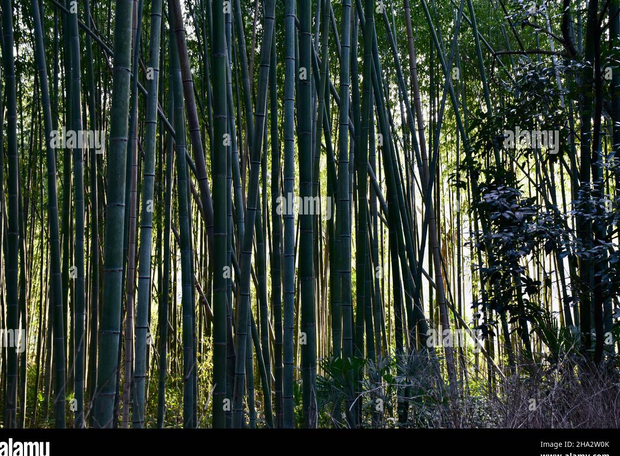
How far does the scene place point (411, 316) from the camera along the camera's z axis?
2.90 meters

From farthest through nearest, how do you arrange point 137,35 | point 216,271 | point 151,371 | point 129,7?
point 151,371
point 137,35
point 216,271
point 129,7

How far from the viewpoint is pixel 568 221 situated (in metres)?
5.83

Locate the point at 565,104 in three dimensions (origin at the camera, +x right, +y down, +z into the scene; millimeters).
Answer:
(1357, -658, 2960)

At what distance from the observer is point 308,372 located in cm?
204

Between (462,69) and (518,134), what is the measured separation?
229 cm

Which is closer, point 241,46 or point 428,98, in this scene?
point 241,46

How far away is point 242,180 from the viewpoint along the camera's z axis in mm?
2462

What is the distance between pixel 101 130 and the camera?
3.81 metres

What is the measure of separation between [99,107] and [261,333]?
1.95 m

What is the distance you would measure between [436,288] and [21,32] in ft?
10.7

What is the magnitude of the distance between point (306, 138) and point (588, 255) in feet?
3.96

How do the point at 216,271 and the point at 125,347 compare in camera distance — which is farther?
the point at 125,347

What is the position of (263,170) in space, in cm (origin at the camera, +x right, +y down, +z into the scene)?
(-26, -32, 305)

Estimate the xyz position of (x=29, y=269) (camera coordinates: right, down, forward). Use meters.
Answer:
(-2.44, 0.36, 4.77)

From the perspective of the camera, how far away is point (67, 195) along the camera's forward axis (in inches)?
128

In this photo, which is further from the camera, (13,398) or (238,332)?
(13,398)

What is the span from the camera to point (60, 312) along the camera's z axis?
7.74 feet

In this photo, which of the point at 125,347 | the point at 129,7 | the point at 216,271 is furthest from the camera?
the point at 125,347

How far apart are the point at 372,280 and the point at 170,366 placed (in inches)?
111

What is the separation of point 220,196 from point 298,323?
3616 millimetres

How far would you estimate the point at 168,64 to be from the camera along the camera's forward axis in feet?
13.7
